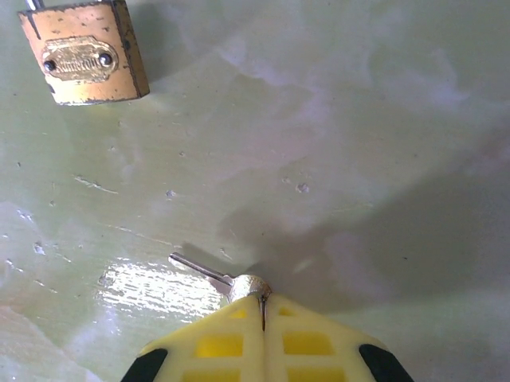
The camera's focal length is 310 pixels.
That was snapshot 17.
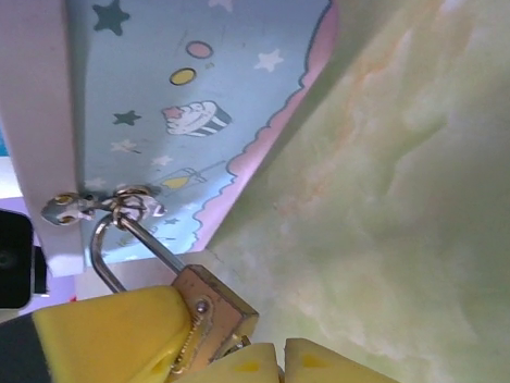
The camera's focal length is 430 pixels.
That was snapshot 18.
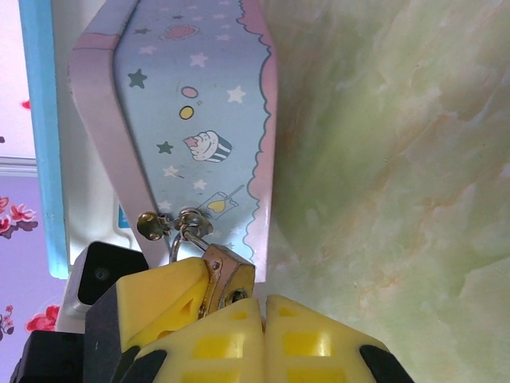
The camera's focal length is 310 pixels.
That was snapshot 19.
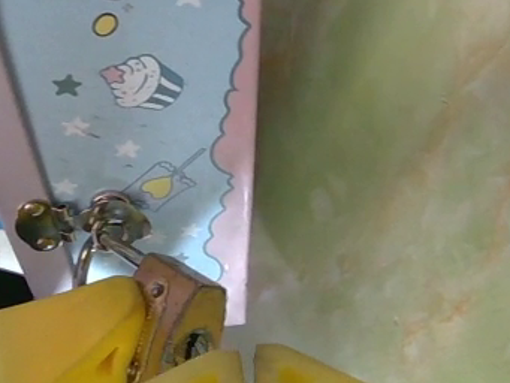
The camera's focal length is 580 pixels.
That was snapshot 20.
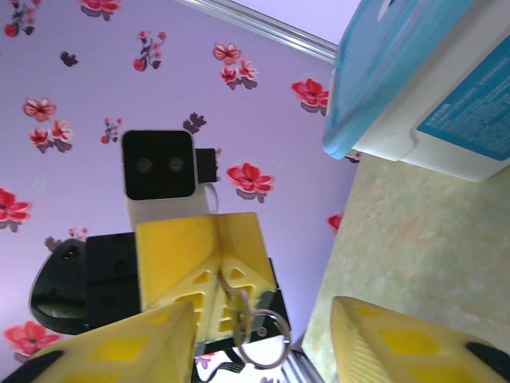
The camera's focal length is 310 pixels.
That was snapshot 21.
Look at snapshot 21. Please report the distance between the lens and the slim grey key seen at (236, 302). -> around 113 mm
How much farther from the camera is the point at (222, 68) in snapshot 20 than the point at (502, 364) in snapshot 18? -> 49 mm
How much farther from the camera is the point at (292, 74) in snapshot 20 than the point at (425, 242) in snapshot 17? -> 158 mm
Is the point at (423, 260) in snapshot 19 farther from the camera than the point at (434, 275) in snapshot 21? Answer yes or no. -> no
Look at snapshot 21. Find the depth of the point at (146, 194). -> around 177 mm
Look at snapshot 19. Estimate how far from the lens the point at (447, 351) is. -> around 127 mm
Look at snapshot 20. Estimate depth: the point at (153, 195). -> around 169 mm
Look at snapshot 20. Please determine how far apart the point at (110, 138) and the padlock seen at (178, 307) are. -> around 52 mm
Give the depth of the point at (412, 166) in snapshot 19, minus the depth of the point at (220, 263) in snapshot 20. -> -52 mm
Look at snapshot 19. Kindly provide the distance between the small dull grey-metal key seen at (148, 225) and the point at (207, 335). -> around 98 mm
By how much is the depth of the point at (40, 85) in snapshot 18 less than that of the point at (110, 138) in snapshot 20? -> 58 mm
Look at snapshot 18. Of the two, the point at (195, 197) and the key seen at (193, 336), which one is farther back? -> the point at (195, 197)
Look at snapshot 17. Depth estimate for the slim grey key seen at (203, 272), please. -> around 100 mm
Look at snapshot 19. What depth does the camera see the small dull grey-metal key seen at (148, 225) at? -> around 157 mm
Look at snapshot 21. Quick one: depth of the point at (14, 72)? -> around 716 mm
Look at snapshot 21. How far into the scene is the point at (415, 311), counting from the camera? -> around 377 mm
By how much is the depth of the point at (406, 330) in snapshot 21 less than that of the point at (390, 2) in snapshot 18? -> 47 mm
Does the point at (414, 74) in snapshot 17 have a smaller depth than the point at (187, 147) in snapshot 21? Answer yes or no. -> yes
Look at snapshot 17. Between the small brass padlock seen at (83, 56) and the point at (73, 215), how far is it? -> around 53 mm
